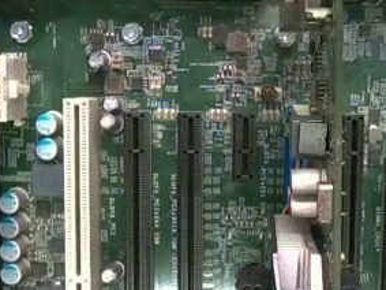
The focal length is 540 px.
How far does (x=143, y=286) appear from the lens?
0.218m

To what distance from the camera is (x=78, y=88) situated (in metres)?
0.214

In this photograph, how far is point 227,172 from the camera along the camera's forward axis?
0.696 feet

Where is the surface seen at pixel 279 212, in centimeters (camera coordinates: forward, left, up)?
(21.1, -3.4, -2.7)

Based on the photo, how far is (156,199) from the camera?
0.215m

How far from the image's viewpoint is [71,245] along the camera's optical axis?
0.678 ft

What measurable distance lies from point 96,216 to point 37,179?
2.6 cm

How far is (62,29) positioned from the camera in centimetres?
21.2

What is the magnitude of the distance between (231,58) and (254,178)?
48 millimetres

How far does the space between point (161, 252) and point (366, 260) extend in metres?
0.082

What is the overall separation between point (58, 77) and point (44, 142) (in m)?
0.026

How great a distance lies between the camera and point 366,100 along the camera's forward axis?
205mm

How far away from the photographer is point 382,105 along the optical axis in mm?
204

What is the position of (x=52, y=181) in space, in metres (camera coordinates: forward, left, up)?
(0.213, 0.052, -0.013)

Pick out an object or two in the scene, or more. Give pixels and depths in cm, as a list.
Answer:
- green motherboard [201,80]: 21.0 cm
- gpu [302,271]: 12.4 cm
